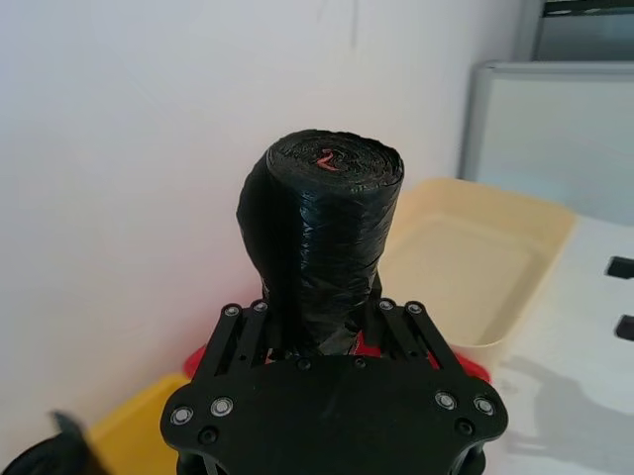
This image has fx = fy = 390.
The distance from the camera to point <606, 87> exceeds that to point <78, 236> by 17 inches.
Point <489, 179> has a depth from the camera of 37 inches.
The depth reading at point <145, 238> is 14 inches.
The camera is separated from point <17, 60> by 10 inches.
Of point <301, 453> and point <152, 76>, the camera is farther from point <152, 76>.
